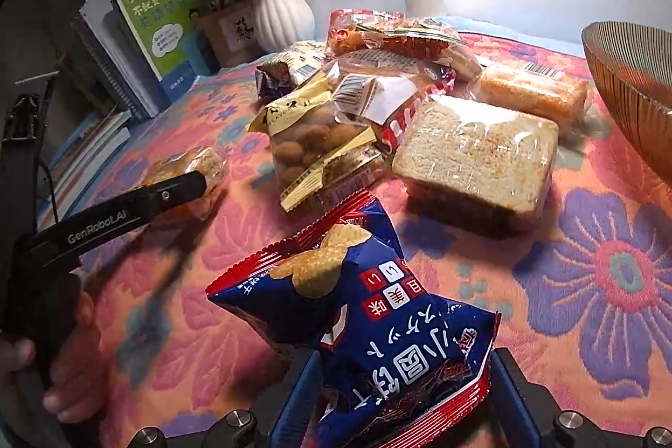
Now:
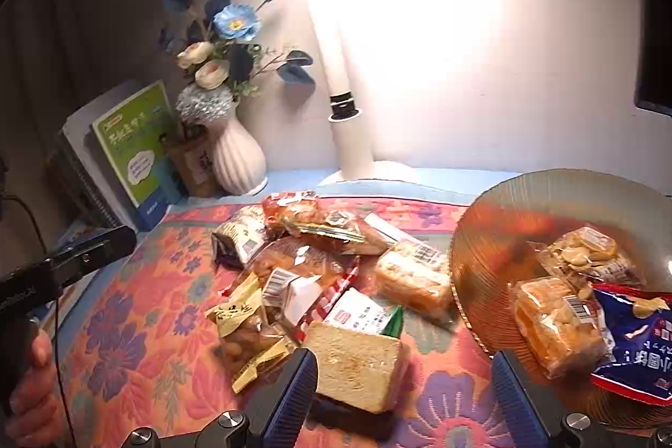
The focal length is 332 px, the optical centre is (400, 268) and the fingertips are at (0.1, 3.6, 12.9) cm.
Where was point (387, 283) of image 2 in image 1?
[495, 96]
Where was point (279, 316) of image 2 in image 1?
[356, 117]
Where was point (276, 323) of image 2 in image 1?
[354, 119]
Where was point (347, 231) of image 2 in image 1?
[446, 34]
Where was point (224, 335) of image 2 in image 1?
[278, 131]
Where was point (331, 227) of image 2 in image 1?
[426, 29]
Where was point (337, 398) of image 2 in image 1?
[465, 191]
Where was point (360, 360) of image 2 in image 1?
[502, 141]
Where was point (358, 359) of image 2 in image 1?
[499, 139]
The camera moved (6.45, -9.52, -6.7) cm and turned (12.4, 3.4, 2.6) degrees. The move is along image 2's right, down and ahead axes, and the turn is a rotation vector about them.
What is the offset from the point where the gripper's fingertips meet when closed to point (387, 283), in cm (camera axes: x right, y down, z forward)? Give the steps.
Match in image 1: (495, 96)
Lens distortion: too large to triangulate
Depth by eye ≈ 30.1 cm
Right of the camera = (x − centre x) × depth / focal length = (387 − 400) × 30.1 / 332 = -1.2 cm
Down from the camera = (y − centre y) × depth / focal length = (283 − 268) × 30.1 / 332 = 1.4 cm
Offset = (right, down, depth) − fingertips = (-1.2, 1.4, 30.1) − (0.1, 3.6, 12.9) = (-1.3, -2.2, 17.2) cm
If I closed now, would that point be between the fingertips? no
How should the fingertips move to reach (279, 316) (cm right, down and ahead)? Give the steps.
Match in image 1: (356, 117)
Lens distortion: too large to triangulate
Depth by eye ≈ 29.5 cm
Right of the camera ≈ -11.3 cm
Down from the camera ≈ 4.5 cm
Offset = (right, down, depth) − fingertips = (-11.3, 4.5, 29.5) − (0.1, 3.6, 12.9) = (-11.4, 0.9, 16.6) cm
If I closed now, would that point be between the fingertips? no
